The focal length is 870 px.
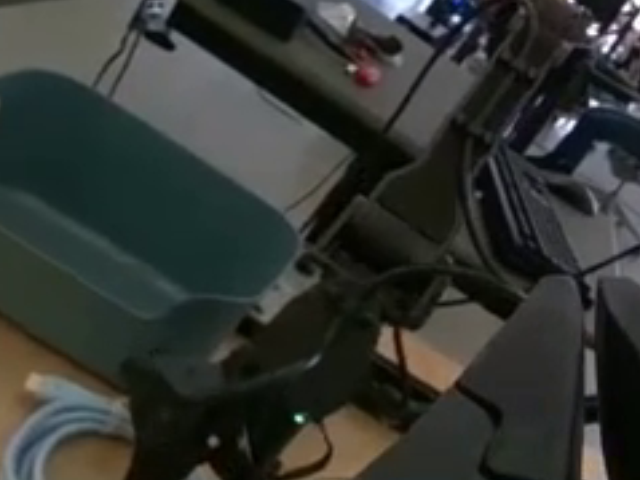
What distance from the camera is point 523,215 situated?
1.220 metres

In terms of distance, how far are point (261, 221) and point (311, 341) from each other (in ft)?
1.035

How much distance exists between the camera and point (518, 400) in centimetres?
7.2

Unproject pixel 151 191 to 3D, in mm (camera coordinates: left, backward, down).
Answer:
(143, -807, -44)

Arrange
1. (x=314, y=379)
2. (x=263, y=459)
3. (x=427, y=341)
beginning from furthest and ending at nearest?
(x=427, y=341)
(x=263, y=459)
(x=314, y=379)

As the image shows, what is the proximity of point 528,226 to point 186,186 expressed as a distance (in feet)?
1.845

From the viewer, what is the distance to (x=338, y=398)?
512 millimetres

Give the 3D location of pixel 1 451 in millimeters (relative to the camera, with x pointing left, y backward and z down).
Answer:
(194, -613, 131)

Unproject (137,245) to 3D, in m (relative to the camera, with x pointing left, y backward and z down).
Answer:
(0.155, -0.822, 0.003)

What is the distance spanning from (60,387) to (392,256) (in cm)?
26.4

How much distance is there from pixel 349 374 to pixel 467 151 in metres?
0.176

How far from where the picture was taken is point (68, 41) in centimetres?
325.8

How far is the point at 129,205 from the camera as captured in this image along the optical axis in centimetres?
81.4

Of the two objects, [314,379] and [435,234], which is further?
[435,234]

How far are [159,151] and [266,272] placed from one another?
0.463 ft

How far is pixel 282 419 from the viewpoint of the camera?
1.753 ft

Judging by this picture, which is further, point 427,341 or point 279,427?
point 427,341

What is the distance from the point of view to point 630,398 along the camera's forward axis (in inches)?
3.30

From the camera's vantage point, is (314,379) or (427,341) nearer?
(314,379)

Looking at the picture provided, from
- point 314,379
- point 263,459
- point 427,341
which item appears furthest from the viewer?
point 427,341

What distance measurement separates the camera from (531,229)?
1184 mm

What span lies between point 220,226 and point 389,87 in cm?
47.3

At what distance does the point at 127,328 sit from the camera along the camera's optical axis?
2.202ft
